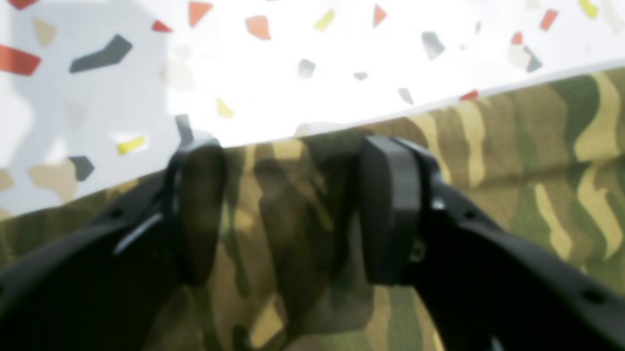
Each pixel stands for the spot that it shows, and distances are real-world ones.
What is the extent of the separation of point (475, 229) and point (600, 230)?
4.79 inches

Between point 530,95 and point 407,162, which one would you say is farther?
point 530,95

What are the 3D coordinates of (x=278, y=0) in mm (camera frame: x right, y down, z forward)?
(-13, -66, 131)

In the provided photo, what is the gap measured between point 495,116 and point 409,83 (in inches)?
1.46

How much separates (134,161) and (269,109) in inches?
2.11

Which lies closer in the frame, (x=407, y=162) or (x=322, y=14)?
(x=407, y=162)

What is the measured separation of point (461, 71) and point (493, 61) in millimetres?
17

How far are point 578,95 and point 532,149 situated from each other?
0.130 ft

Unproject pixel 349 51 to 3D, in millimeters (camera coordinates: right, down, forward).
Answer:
(15, -50, 142)

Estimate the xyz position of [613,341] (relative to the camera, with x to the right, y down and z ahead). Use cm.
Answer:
(4.2, 2.3, 4.8)

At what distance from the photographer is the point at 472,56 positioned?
0.513 feet

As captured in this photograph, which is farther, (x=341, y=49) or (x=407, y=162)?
(x=341, y=49)

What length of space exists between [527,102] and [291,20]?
0.349 ft

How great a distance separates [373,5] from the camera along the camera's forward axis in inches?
5.58

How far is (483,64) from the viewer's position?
158 mm

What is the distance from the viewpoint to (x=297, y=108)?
13.8 centimetres

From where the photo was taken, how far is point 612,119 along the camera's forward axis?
0.538 feet

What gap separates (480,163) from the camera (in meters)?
0.136

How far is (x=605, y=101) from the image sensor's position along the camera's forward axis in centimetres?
16.2

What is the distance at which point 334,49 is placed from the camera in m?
0.140

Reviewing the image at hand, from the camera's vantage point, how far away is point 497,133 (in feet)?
0.465
